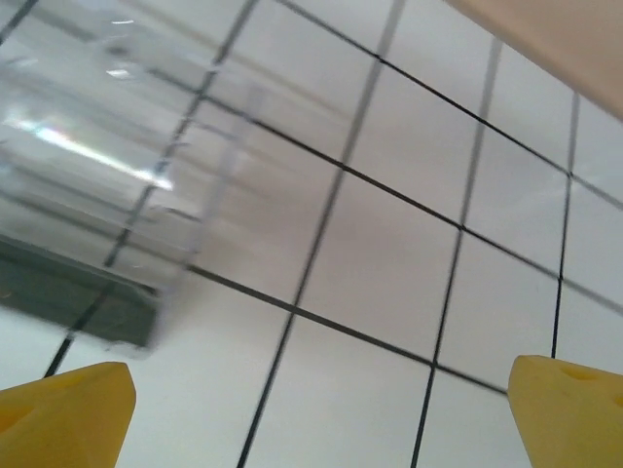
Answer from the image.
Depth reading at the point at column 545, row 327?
Approx. 28.7 cm.
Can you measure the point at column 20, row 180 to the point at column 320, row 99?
Approx. 18.0 cm.
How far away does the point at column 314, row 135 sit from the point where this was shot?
Approx. 25.5 cm.
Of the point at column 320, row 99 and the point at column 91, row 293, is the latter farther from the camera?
No.
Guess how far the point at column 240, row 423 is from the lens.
Approx. 19.8 cm.
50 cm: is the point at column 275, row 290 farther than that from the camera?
No.
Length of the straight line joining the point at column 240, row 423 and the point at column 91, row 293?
Approx. 9.9 cm.
